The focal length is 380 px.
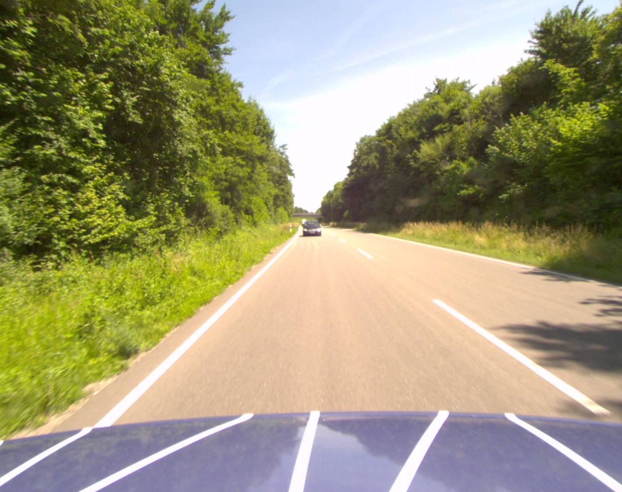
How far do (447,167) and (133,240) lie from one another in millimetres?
27204

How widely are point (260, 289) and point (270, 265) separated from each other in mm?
4781

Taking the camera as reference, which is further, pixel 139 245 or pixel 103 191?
pixel 139 245

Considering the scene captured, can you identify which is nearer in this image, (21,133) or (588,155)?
(21,133)

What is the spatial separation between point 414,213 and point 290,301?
3425cm

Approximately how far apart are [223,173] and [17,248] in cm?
1857

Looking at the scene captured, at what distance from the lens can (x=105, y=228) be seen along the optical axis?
33.0ft

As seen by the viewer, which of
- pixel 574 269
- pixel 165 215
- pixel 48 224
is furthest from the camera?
pixel 165 215

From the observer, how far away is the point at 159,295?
768 centimetres

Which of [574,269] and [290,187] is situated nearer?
[574,269]

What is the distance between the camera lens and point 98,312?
555 cm

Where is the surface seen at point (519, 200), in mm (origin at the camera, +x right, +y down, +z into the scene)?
(12542, -2786, 22570)

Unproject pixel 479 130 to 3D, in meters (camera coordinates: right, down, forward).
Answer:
(12.81, -8.77, 28.16)

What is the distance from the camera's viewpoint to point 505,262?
510 inches

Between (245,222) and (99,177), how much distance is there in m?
25.8

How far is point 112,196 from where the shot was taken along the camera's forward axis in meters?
11.7

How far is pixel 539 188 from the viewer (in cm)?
2053

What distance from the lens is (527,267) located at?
1161 centimetres

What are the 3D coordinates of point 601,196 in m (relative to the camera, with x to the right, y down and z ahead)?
(11.65, -1.97, 14.95)

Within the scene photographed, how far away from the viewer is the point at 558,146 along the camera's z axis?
1656 centimetres

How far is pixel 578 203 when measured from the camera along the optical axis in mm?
15831

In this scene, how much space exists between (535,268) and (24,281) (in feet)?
42.6

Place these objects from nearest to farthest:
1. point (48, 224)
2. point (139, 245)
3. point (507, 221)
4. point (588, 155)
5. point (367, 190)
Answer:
1. point (48, 224)
2. point (139, 245)
3. point (588, 155)
4. point (507, 221)
5. point (367, 190)
